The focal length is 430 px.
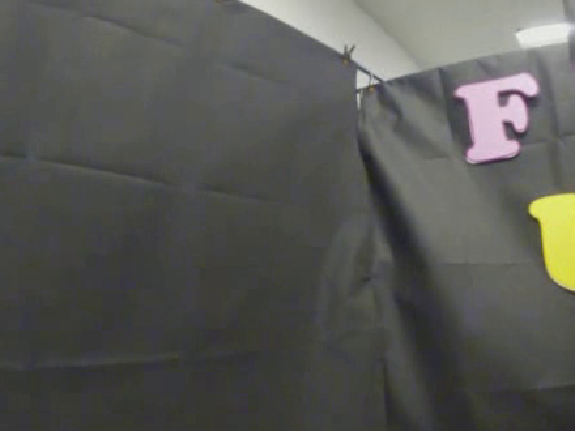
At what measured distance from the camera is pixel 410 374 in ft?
3.583

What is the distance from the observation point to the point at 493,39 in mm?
2674

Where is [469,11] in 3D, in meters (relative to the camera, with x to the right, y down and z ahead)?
(1.179, -1.668, 2.403)

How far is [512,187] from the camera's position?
1104 millimetres

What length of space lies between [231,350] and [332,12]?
2.209 m

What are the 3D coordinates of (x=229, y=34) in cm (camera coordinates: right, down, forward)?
(-18.5, -57.4, 107.4)

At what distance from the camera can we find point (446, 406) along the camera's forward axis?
100.7 cm

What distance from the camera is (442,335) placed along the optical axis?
1.065m

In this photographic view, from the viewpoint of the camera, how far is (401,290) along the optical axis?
3.846 feet

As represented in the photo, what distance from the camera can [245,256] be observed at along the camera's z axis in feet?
3.149

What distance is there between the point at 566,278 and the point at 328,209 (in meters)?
0.716

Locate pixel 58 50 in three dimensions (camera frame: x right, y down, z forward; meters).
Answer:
(-0.481, -0.377, 0.695)

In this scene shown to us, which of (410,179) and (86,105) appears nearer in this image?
(86,105)

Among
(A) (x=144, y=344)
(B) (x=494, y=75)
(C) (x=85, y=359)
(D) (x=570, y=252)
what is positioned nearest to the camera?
(C) (x=85, y=359)

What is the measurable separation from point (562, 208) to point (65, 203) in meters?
1.210

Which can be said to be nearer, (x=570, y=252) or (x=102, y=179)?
(x=102, y=179)

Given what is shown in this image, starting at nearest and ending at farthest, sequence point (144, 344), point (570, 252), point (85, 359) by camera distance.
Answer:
point (85, 359), point (144, 344), point (570, 252)

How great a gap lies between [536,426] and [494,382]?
19.5cm

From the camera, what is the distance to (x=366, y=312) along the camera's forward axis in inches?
45.41

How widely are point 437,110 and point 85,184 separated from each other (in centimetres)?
113.6

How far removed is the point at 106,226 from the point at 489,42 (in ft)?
10.299

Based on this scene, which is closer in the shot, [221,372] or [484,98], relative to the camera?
[221,372]

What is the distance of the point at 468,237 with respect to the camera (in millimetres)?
1116
